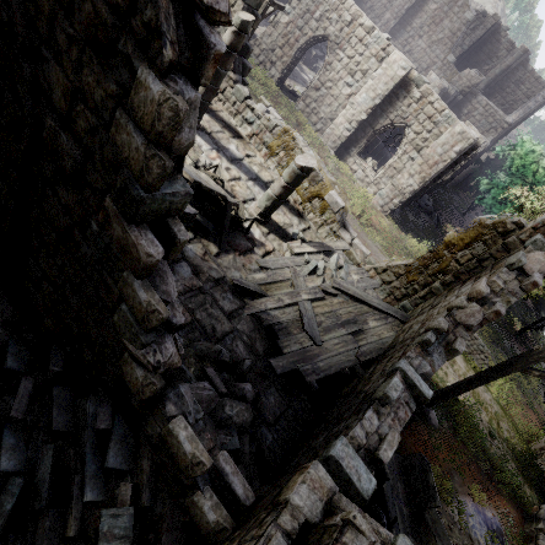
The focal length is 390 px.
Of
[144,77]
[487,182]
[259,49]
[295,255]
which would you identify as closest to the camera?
[144,77]

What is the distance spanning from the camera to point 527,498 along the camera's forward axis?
584 inches

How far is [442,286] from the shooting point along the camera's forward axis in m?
11.5

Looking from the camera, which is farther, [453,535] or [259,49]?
[259,49]

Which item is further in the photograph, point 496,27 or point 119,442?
point 496,27

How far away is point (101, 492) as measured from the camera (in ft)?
14.1

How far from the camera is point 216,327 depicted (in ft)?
26.5

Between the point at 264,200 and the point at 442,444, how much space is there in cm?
999

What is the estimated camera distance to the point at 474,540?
36.4ft

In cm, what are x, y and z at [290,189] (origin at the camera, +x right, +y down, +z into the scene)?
(46, -218, 1089)

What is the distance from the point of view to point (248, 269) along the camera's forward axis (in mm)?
10038

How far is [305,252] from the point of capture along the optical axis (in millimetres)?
11404

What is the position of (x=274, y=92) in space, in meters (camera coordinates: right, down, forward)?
(0.05, -10.74, 24.97)

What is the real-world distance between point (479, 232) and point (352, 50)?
54.5 ft

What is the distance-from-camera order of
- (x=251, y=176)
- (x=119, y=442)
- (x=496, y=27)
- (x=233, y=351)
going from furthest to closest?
1. (x=496, y=27)
2. (x=251, y=176)
3. (x=233, y=351)
4. (x=119, y=442)

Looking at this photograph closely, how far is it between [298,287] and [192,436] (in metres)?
6.28

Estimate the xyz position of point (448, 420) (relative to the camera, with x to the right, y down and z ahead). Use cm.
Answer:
(655, 557, 1451)

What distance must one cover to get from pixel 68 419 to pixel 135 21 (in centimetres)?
436

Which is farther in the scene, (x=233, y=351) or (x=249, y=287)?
(x=249, y=287)

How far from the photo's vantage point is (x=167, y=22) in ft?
10.3

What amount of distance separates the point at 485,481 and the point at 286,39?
2495 centimetres

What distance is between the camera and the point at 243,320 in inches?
343

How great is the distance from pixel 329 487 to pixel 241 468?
5.96ft
